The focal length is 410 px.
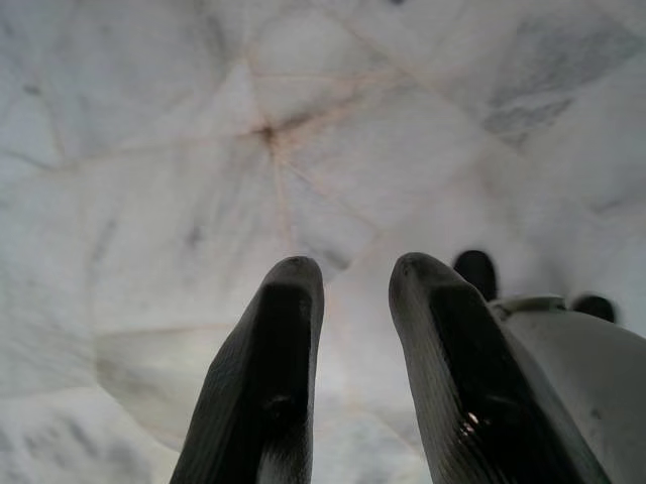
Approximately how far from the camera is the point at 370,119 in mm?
681

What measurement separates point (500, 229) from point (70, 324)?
2.672 ft

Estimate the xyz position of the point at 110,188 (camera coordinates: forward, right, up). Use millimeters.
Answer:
(798, -418, 103)

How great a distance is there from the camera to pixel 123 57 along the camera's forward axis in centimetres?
82.2

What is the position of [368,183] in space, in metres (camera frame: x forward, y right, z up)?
(0.678, 0.073, 0.096)

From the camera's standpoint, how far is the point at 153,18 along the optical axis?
814 mm

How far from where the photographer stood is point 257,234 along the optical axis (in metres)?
0.706

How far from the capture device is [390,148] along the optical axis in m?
0.674

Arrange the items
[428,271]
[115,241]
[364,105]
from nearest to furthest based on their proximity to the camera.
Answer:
[428,271]
[364,105]
[115,241]

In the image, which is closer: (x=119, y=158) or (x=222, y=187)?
(x=222, y=187)

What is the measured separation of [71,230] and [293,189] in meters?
0.469

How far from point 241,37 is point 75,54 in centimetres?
37.6

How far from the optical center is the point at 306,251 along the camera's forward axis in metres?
0.690

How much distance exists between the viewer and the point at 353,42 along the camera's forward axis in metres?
0.690

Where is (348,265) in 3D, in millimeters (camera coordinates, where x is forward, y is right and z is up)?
(678, 39, -41)

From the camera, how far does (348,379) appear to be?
669 mm

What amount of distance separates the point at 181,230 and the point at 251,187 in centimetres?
15.5

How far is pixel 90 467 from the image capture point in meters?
0.775

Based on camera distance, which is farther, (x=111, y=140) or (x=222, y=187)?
(x=111, y=140)

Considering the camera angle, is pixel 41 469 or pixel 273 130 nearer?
pixel 273 130

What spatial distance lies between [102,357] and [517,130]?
845mm

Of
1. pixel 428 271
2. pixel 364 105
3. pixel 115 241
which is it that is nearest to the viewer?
pixel 428 271

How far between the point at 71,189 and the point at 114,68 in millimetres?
260
